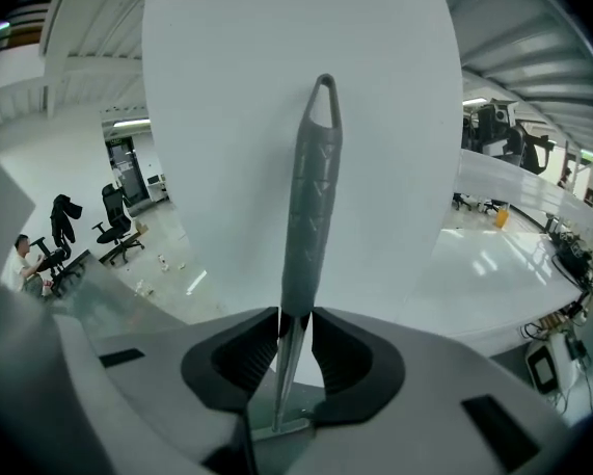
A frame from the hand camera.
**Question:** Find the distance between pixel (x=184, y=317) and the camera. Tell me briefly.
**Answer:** Around 1.06 m.

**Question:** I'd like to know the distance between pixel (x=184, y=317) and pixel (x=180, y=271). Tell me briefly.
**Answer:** Around 0.66 m, point to point.

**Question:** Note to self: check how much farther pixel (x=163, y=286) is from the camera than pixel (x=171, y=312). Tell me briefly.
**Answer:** That's about 0.24 m.

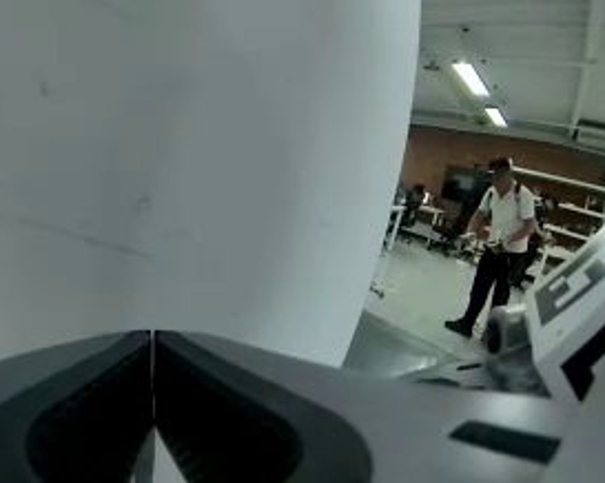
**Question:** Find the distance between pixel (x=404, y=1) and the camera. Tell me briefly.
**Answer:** Around 0.39 m.

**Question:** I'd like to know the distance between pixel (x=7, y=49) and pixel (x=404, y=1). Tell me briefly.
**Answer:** Around 0.46 m, point to point.

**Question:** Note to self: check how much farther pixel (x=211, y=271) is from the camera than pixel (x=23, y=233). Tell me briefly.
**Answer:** That's about 0.12 m.

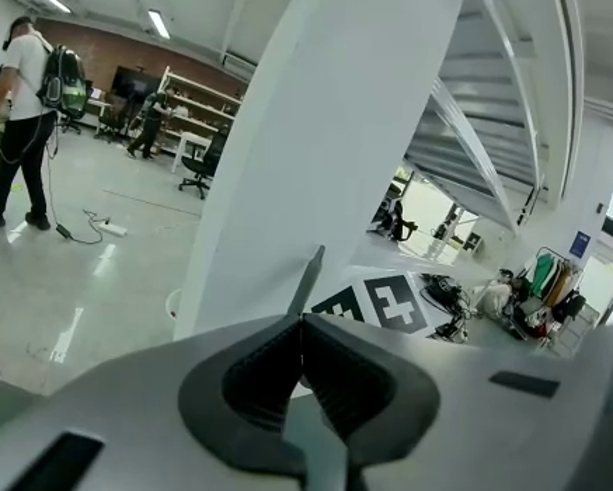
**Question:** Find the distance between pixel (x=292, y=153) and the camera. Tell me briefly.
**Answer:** Around 0.22 m.

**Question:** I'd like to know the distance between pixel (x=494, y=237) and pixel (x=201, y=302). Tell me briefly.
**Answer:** Around 4.85 m, point to point.

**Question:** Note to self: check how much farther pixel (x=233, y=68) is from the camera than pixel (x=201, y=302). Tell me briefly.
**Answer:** That's about 3.41 m.

